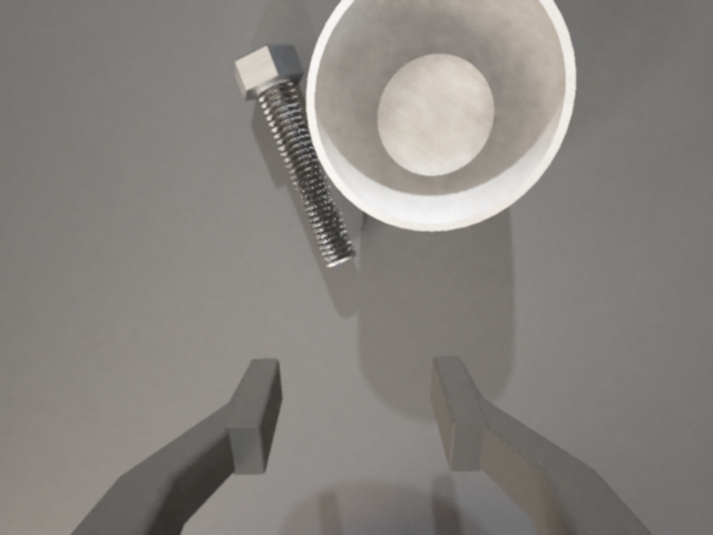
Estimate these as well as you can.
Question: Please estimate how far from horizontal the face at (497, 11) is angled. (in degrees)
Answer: 83 degrees

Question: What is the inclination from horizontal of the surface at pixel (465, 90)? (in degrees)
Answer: 0 degrees

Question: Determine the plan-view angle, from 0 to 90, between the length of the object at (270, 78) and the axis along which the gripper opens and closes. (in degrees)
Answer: 70 degrees

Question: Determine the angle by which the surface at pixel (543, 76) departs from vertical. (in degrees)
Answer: 6 degrees

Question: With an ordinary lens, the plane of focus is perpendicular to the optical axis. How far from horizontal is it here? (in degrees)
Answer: 20 degrees

